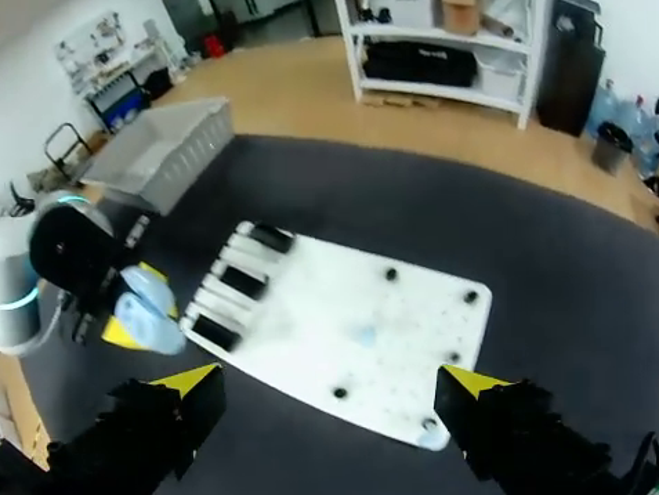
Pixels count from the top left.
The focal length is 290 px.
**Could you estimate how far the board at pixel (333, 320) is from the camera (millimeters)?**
268 mm from the camera.

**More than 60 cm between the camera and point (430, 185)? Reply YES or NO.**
NO

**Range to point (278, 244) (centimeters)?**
Point (278, 244) sits about 31.1 cm away.

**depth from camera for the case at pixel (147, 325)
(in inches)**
That's 5.8 in.

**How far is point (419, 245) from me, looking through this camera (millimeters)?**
The depth is 299 mm.

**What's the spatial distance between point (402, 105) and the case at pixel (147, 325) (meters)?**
It's about 1.999 m.

